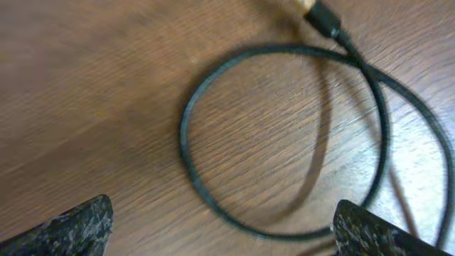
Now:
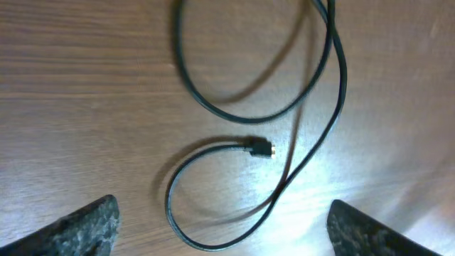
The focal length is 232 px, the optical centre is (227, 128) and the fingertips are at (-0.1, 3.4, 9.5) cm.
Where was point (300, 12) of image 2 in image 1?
[317, 73]
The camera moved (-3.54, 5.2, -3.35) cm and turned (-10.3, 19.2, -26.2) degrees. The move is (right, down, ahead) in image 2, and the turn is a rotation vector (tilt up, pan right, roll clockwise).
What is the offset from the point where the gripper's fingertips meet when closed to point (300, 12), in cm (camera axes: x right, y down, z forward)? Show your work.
Same point in image 1: (317, 73)
Lens distortion: small
Without the rotation = (317, 73) rotated by (10.3, -19.2, 26.2) degrees = (263, 62)
Shift in y = 62 - 12 = 50 px
Pixels from centre = 62 - 128 = -66 px
Depth = (focal length * move down - pixels from centre * move ahead) / shift = (232 * 5.2 - (-66) * (-3.35)) / 50 = (1206.4 - 221.1) / 50 = 985.3 / 50 = 19.7 cm
Right of the camera = (x - centre x) * depth / focal length = (300 - 227) * 19.7 / 232 = 6.2 cm
Down from the camera = (y - centre y) * depth / focal length = (12 - 128) * 19.7 / 232 = -9.8 cm
Offset = (right, down, depth) - fingertips = (6.2, -9.8, 19.7) - (-0.1, 3.4, 9.5) = (6.3, -13.2, 10.2) cm
Between the fingers? no
